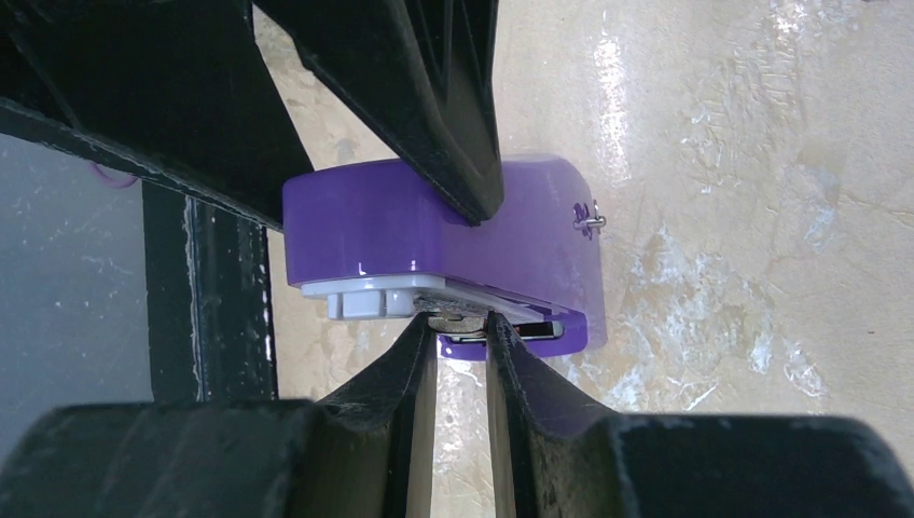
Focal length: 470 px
- Work out how far the gripper fingertips are from the purple stapler. Use m. Return JSON.
- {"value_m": 0.060}
